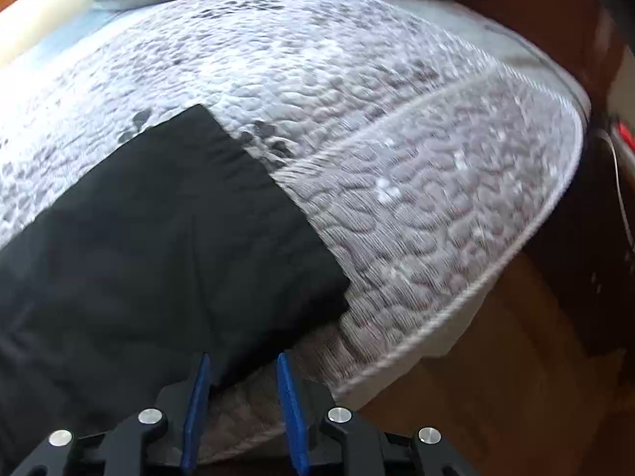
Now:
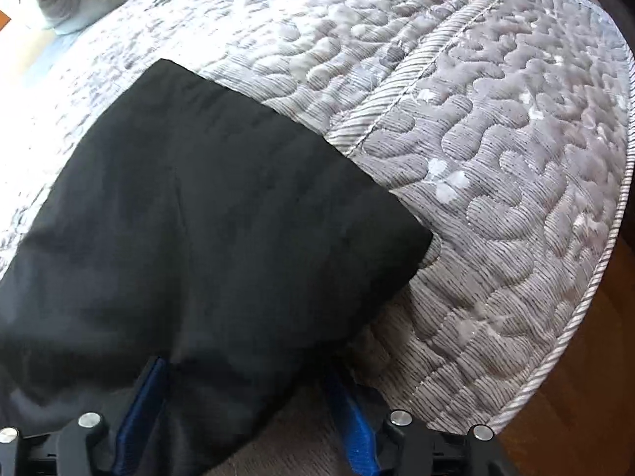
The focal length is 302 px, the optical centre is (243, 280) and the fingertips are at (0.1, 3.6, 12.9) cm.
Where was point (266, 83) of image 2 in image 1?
[285, 109]
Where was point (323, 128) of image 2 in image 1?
[315, 147]
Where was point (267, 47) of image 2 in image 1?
[292, 85]
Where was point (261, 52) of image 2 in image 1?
[287, 87]
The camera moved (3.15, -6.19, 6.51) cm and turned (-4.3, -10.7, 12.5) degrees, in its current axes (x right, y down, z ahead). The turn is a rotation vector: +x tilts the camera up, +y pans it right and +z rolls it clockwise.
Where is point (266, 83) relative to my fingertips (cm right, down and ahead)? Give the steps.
In image 1: (285, 109)
Lens distortion: large, but it has little effect on this depth
With the camera's turn undone = (285, 109) rotated by (4.3, 10.7, -12.5) degrees = (303, 59)
Parallax in x = 303 - 266 = 37 px
Pixels from centre = 303 - 243 = 60 px
Depth = (focal length * move right - pixels from centre * move ahead) / parallax = (302 * 3.15 - 60 * 6.51) / 37 = (951.3 - 390.6) / 37 = 560.7 / 37 = 15.2 cm
Right of the camera: about 1.3 cm
Down from the camera: about -11.7 cm
Offset = (right, down, depth) - fingertips = (1.3, -11.7, 15.2) - (0.1, 3.6, 12.9) = (1.2, -15.3, 2.3) cm
Between the fingers? no
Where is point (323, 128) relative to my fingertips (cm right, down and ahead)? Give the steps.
In image 1: (315, 147)
Lens distortion: too large to triangulate
Depth: about 14.5 cm
Right of the camera: about 4.3 cm
Down from the camera: about -8.2 cm
Offset = (right, down, depth) - fingertips = (4.3, -8.2, 14.5) - (0.1, 3.6, 12.9) = (4.2, -11.8, 1.6) cm
Between the fingers? no
